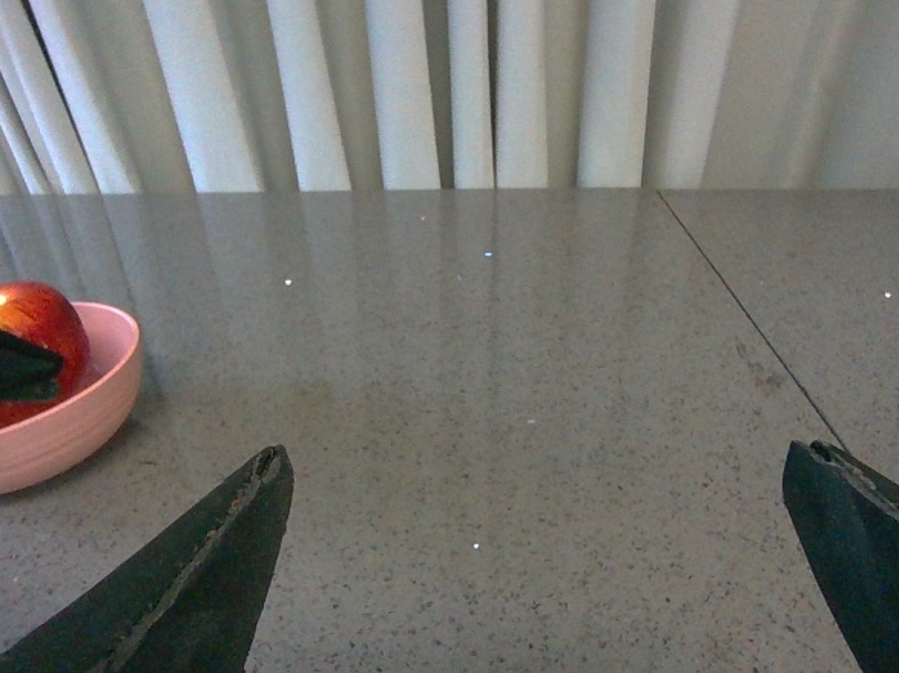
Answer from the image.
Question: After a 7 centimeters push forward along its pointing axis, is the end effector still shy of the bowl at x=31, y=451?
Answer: Yes.

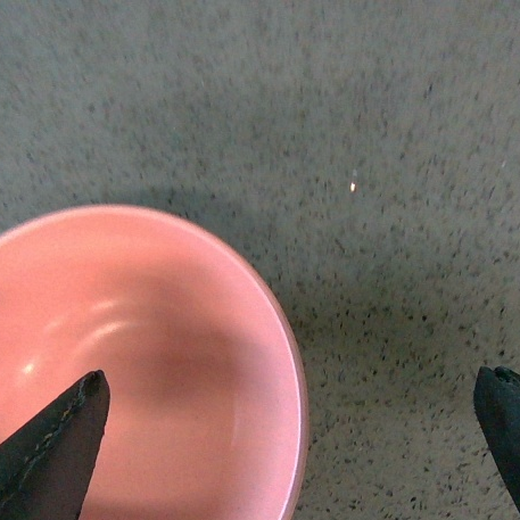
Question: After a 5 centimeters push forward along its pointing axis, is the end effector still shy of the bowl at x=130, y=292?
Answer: Yes.

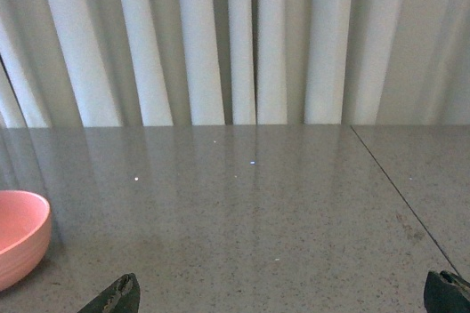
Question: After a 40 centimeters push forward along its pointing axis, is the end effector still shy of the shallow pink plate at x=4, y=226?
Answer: No.

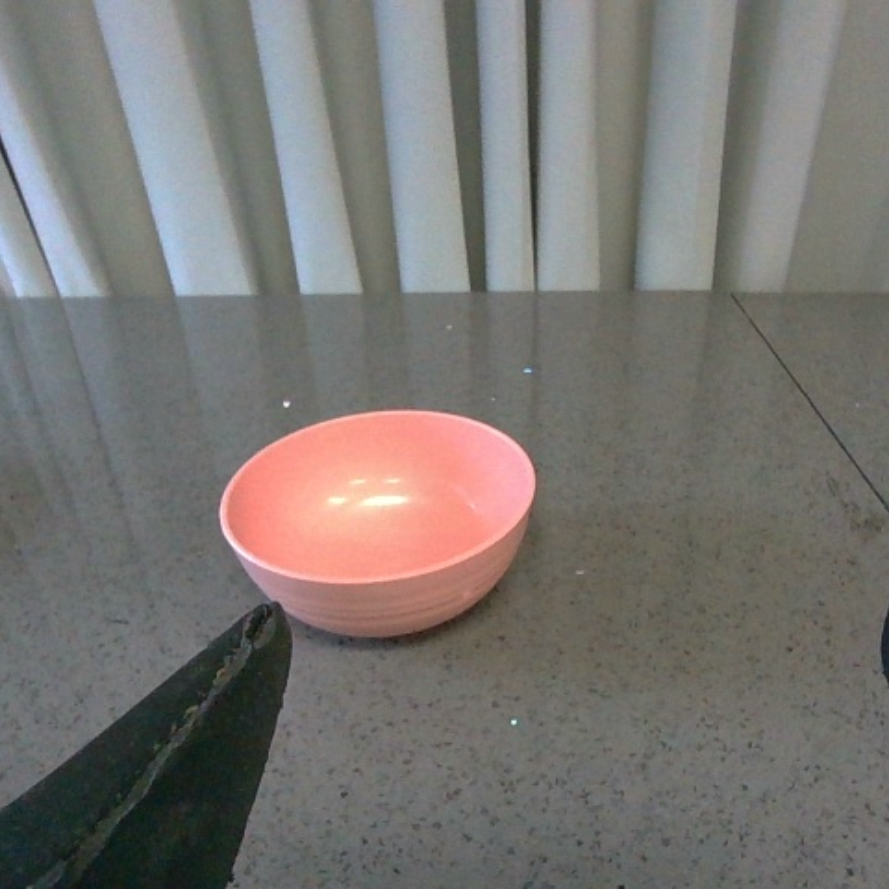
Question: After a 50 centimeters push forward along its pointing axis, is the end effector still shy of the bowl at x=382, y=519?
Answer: No.

